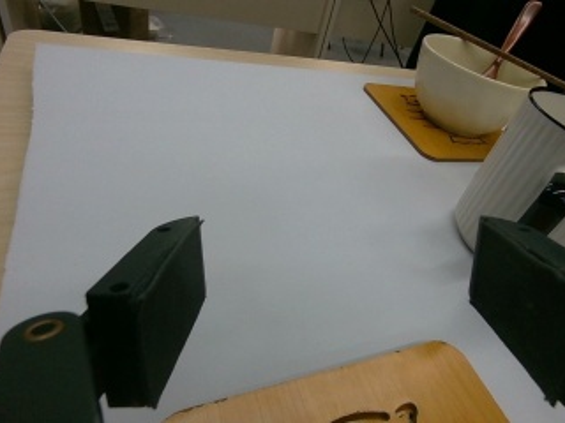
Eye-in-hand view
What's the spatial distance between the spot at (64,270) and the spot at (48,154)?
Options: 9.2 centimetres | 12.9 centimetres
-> 9.2 centimetres
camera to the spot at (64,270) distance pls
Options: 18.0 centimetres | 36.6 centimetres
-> 18.0 centimetres
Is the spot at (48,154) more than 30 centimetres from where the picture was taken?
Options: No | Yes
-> No
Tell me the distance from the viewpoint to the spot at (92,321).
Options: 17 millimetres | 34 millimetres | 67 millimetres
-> 67 millimetres
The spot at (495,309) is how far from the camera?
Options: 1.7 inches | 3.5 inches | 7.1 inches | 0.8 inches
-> 3.5 inches
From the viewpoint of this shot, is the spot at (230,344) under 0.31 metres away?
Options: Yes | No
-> Yes
